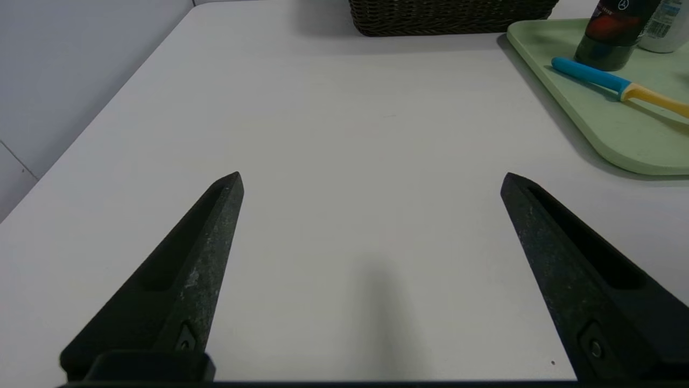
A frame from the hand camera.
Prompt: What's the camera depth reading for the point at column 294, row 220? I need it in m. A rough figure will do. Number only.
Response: 0.23

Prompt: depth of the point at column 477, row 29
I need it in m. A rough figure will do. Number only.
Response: 0.42

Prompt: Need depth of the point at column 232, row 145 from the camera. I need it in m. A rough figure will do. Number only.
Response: 0.29

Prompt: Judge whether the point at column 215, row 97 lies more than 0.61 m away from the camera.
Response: No.

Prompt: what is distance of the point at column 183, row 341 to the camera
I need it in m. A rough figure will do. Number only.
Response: 0.07

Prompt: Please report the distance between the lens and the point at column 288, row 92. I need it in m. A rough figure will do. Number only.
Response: 0.34

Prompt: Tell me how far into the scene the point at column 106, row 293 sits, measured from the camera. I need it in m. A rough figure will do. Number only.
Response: 0.20

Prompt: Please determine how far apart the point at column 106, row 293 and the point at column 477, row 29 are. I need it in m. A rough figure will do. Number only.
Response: 0.45

